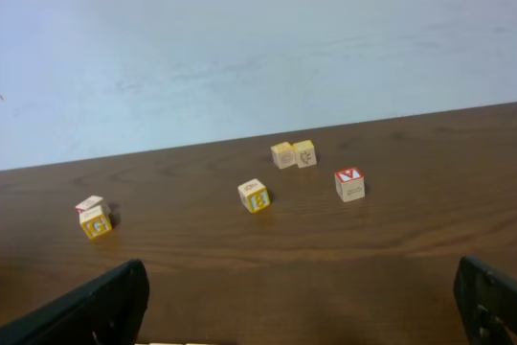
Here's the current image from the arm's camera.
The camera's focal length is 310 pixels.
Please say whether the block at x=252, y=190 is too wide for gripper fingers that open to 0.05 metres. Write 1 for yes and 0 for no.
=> 0
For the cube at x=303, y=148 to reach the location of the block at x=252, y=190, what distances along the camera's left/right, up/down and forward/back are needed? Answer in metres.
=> Left: 0.067 metres, down: 0.059 metres, back: 0.068 metres
